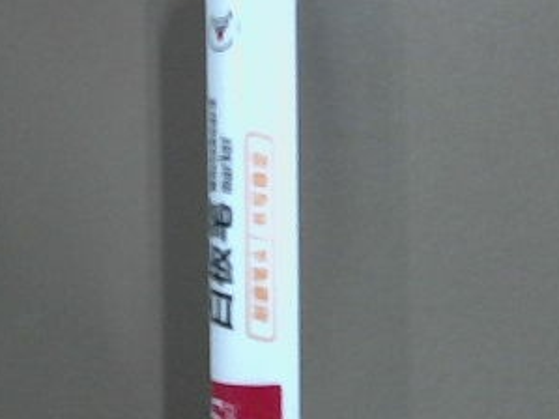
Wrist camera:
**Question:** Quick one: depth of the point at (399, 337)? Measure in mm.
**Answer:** 168 millimetres.

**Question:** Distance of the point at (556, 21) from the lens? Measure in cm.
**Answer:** 17.4 centimetres.

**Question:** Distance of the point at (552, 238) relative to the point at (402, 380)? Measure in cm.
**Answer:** 4.0 centimetres.

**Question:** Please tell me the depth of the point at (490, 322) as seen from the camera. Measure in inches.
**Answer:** 6.7 inches.

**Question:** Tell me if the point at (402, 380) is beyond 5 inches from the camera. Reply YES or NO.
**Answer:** YES.

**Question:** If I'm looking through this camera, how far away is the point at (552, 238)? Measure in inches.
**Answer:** 6.8 inches.

